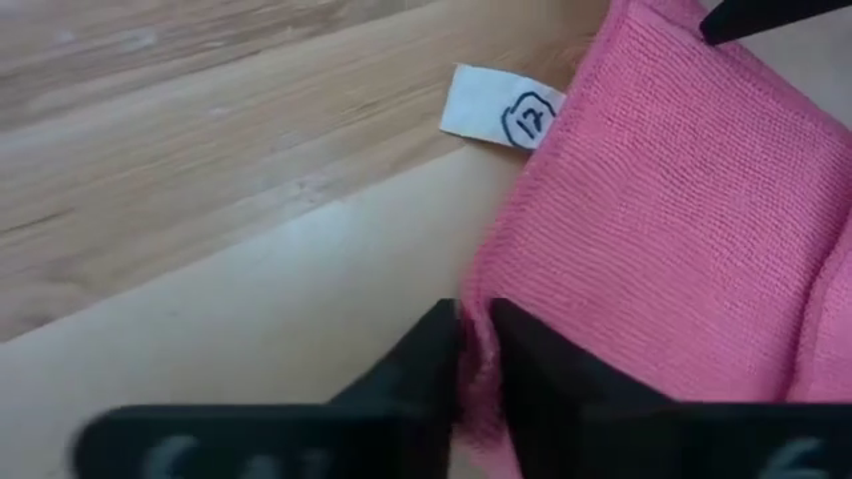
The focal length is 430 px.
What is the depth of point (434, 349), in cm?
7.6
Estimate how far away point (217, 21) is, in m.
0.10
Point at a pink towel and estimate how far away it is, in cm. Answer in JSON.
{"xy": [663, 240], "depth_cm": 11.3}
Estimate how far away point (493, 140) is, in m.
0.11
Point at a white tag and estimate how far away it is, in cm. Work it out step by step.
Location: (501, 108)
Edges: (449, 96), (553, 118)
Apparent span = √((553 − 449)² + (118 − 96)²) = 106 px
Actual span ≈ 2.8 cm
Distance = focal length × actual span / apparent span = 430 × 2.8 / 106 = 11.4 cm
